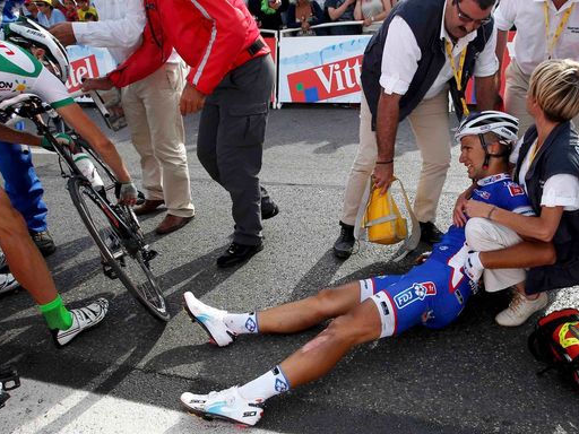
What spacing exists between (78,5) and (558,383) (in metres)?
9.59

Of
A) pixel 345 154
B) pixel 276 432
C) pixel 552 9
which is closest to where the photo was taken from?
pixel 276 432

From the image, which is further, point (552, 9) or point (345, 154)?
point (345, 154)

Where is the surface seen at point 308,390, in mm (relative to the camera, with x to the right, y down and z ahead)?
(82, 771, 2487)

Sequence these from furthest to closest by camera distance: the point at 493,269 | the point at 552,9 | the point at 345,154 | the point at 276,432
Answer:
the point at 345,154 > the point at 552,9 > the point at 493,269 > the point at 276,432

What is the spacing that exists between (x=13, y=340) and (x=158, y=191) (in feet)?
6.32

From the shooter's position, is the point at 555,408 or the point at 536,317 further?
the point at 536,317

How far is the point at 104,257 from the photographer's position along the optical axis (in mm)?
2792

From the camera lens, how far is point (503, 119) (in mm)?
2856

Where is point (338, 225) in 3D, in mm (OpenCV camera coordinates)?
(363, 63, 4161)

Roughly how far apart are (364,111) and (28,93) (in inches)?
76.9

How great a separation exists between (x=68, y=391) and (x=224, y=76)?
1.92 m

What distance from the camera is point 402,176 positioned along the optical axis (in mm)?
5048

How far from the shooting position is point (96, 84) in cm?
365

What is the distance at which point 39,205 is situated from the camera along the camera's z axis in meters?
4.04

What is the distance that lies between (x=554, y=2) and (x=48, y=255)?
3.72 m

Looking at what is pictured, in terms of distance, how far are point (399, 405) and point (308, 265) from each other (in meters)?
1.36

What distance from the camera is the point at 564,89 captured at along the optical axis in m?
2.45

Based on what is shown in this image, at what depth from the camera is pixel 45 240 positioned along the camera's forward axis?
4.03 metres

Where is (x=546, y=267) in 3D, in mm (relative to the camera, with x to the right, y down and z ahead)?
(1210, 237, 2679)

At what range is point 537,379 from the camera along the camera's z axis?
251 cm

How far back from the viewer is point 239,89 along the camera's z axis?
3417mm

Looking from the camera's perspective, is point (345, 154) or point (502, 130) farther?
point (345, 154)
